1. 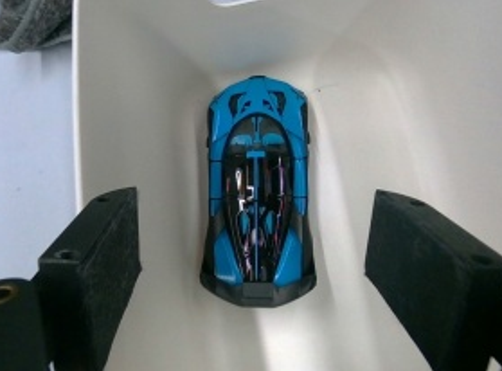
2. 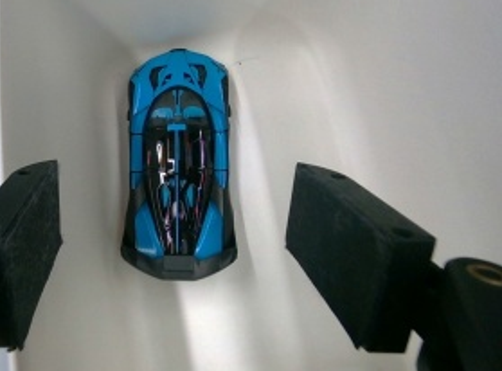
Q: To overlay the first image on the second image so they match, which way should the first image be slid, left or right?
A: Left.
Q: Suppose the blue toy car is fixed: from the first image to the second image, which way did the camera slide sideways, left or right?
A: Right.
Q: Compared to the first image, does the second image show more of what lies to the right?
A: Yes.
